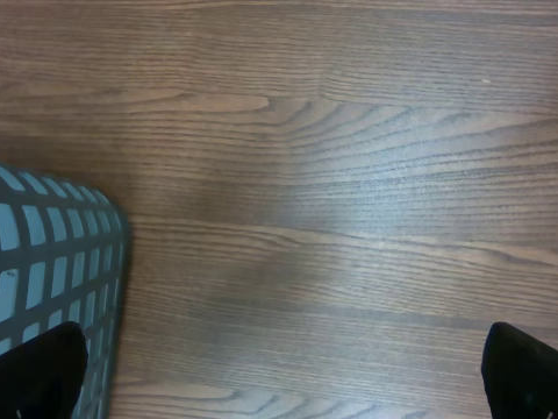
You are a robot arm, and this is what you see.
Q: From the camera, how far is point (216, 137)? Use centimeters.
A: 36.4
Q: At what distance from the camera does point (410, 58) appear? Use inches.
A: 13.8
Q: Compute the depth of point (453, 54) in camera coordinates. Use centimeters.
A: 34.7
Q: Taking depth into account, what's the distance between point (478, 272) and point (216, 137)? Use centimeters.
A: 27.7
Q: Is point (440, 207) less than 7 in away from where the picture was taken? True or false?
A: false
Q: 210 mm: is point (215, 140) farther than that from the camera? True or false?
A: true
